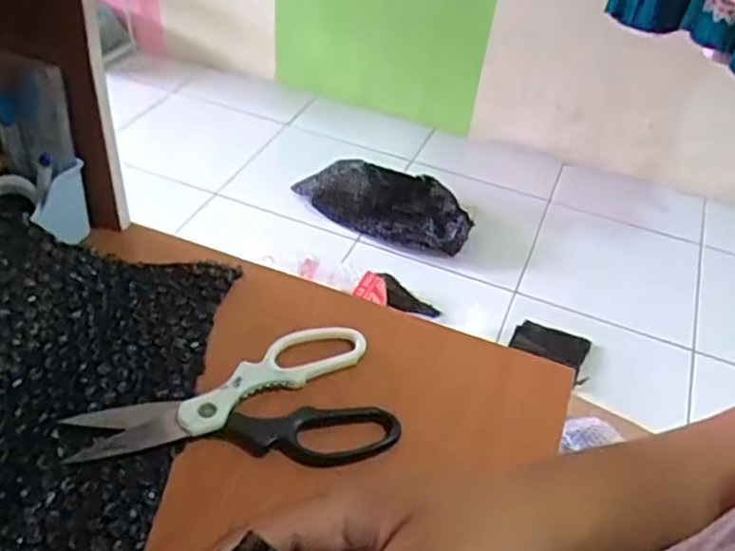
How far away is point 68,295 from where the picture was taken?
0.477m

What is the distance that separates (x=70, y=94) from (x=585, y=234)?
154.1 cm

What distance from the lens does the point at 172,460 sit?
402 millimetres

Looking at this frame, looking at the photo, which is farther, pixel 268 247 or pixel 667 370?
pixel 268 247

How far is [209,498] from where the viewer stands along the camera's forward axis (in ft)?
1.286

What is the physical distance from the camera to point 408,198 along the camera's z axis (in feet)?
5.569

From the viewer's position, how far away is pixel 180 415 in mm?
416

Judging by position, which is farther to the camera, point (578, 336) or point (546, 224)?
point (546, 224)

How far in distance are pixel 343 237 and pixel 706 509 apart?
1.408 metres

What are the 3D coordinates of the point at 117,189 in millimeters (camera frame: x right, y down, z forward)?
(-196, -67, 531)

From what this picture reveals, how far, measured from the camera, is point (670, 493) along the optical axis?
0.300 meters

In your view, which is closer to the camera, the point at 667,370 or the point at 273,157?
the point at 667,370

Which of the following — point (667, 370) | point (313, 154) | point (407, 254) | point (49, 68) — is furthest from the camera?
point (313, 154)

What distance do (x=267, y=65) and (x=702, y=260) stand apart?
147.0cm

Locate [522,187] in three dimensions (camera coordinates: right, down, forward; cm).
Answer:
(42.8, -24.2, 187.2)

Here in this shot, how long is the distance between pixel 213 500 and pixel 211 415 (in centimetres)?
5.1

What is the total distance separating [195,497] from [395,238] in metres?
1.304

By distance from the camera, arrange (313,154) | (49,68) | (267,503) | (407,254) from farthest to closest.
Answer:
(313,154), (407,254), (49,68), (267,503)

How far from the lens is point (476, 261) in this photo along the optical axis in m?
1.632

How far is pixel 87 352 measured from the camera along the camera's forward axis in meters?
0.452

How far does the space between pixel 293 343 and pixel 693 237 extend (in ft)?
5.236

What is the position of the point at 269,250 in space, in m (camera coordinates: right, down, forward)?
(-0.246, -0.063, 1.703)

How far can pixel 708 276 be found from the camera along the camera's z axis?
168.3 cm
